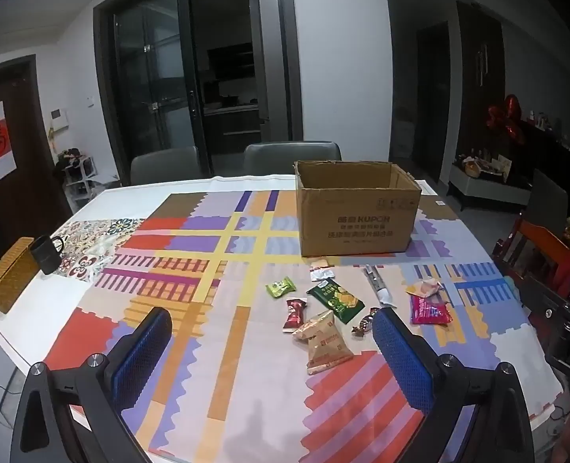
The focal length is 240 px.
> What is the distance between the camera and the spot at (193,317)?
37.2 cm
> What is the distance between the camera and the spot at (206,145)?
170.4 cm
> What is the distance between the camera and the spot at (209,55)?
284.9 cm
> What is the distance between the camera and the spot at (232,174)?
282.0 cm
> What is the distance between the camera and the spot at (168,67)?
134.5 cm
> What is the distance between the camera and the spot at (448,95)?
201.5 cm
